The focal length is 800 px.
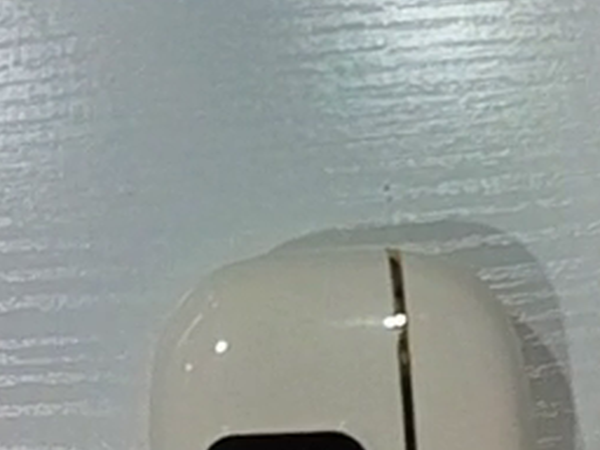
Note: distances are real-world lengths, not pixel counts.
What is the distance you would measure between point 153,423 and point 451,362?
34 millimetres

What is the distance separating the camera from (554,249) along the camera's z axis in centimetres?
10.8

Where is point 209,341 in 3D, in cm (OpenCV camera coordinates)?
(-1.0, 1.3, 8.8)

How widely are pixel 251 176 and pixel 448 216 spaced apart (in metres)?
0.028

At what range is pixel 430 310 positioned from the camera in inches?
3.42

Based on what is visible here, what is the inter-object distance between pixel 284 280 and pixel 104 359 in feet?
0.112

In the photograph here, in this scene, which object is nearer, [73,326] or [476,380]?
[476,380]

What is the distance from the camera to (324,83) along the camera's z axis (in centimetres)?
11.5

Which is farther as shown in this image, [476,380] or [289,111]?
[289,111]

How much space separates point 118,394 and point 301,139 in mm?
44

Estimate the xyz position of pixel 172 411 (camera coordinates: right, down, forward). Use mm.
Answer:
(-14, 21, 87)

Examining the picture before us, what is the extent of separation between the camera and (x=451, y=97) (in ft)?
0.372

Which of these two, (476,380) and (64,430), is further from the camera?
(64,430)

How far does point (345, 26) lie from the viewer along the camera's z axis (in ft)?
0.381

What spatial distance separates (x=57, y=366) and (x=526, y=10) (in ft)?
0.284

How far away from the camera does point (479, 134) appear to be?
0.112 m

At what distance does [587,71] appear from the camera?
0.113 m

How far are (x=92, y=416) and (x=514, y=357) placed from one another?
58 millimetres

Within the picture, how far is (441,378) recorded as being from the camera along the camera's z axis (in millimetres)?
84

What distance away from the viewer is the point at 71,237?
0.369 ft

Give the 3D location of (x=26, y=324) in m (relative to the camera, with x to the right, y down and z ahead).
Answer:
(-0.039, 0.015, 0.110)
